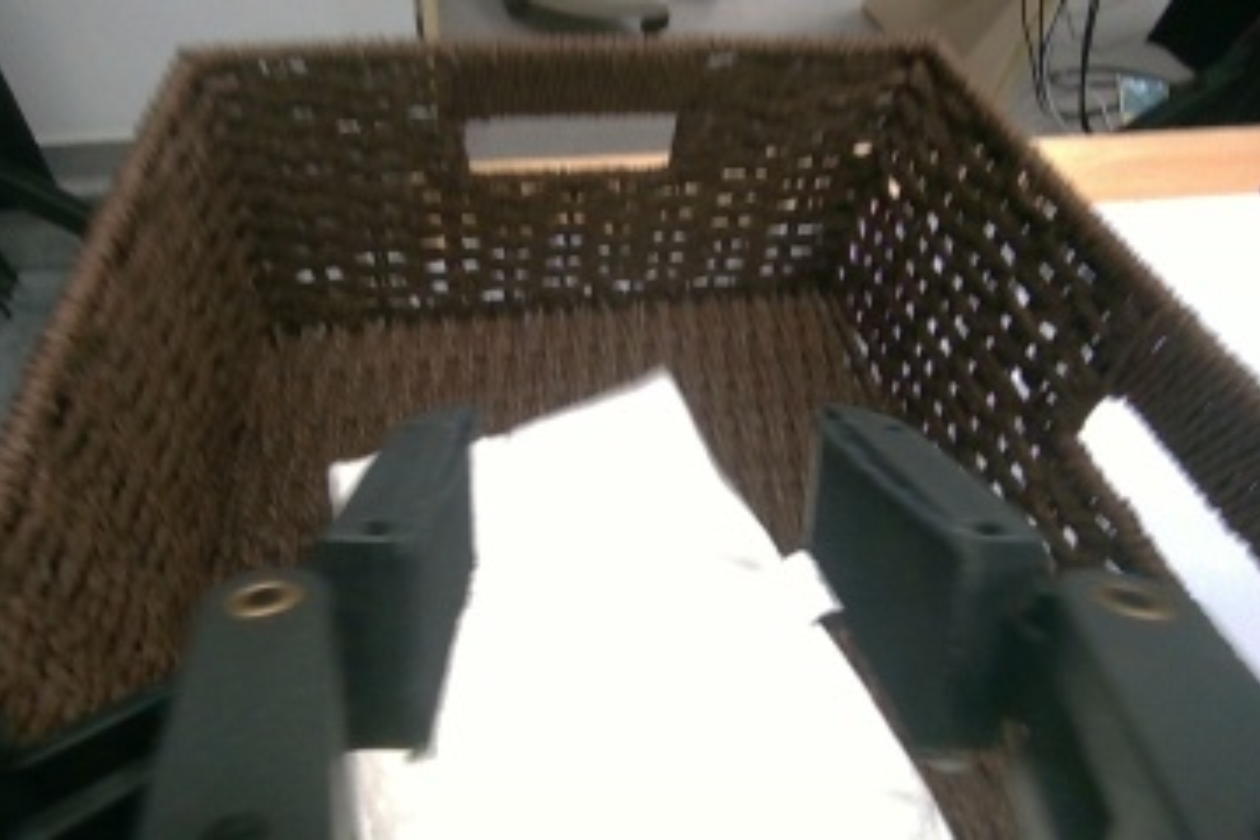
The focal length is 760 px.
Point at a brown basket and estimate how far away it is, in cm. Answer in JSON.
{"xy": [330, 285], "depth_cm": 31.0}
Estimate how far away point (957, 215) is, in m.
0.260
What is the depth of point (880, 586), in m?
0.083
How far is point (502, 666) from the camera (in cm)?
20.7
